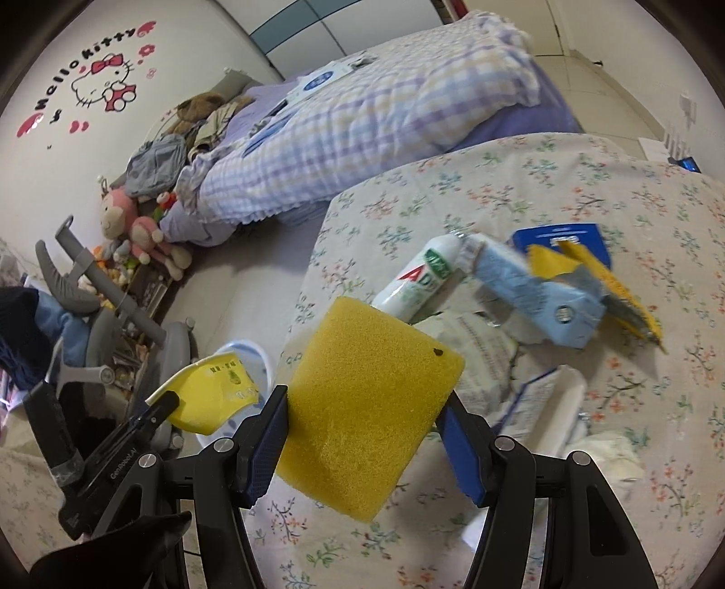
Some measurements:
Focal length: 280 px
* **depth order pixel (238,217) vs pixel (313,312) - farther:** Pixel (238,217)
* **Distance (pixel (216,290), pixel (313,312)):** 1.061 m
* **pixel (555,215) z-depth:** 0.235 m
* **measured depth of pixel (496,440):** 0.074 m
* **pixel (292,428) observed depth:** 0.103 m
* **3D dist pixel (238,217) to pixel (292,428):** 0.904 m
